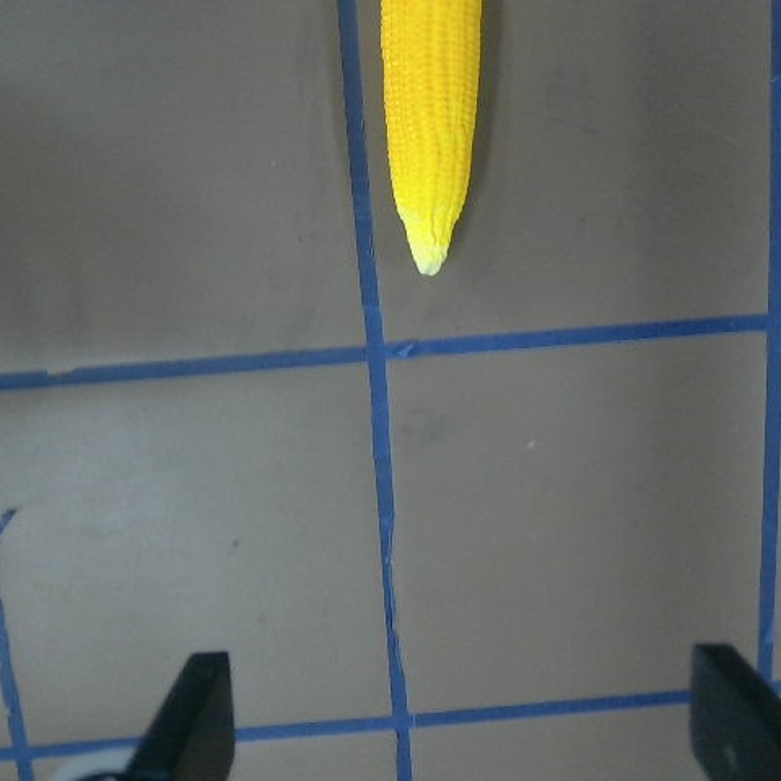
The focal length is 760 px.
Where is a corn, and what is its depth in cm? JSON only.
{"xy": [431, 36], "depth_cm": 36.2}
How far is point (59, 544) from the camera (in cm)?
45.2
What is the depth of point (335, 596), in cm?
46.4
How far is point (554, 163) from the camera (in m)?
0.418
